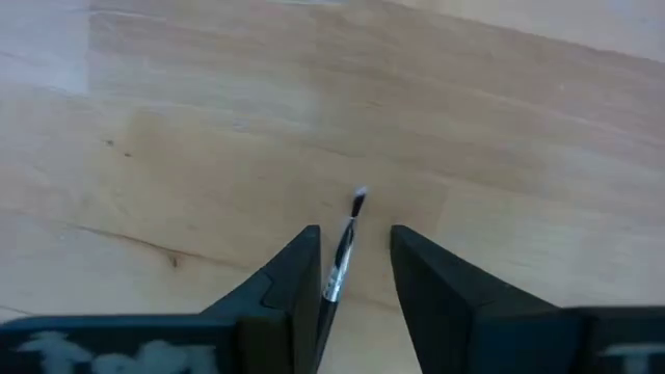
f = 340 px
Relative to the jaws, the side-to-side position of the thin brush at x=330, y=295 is 0.4 inches to the left.
